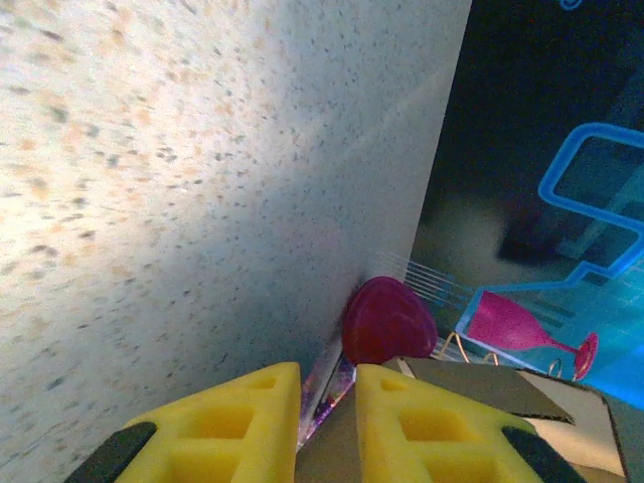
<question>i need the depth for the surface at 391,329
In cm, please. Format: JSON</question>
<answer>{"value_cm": 38.7}</answer>
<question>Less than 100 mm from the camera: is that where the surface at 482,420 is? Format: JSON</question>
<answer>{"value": true}</answer>
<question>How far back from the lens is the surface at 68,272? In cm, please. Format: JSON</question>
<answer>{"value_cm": 9.7}</answer>
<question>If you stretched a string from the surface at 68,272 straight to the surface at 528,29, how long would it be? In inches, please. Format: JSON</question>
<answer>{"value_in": 17.6}</answer>
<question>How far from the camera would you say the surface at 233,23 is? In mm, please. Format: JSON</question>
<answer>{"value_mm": 114}</answer>
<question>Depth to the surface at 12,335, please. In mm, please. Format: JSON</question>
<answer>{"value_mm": 90}</answer>
